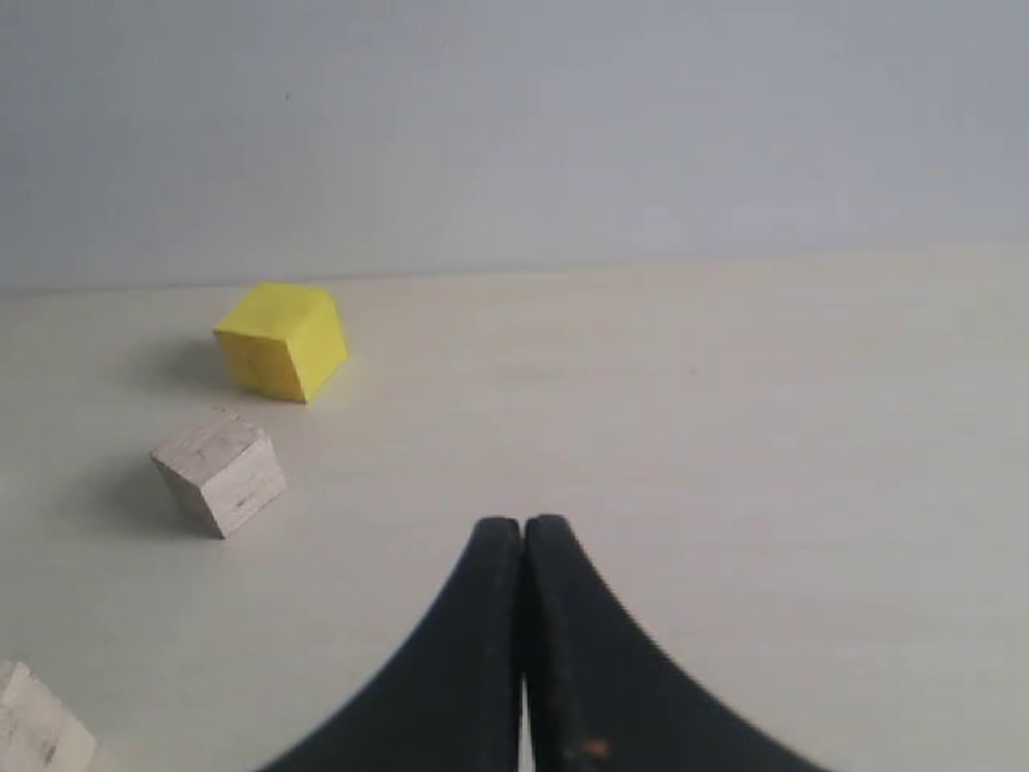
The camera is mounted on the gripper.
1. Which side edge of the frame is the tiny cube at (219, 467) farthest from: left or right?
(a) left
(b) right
(b)
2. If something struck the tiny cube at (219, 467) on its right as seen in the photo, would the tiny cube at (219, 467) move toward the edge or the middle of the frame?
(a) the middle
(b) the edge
(b)
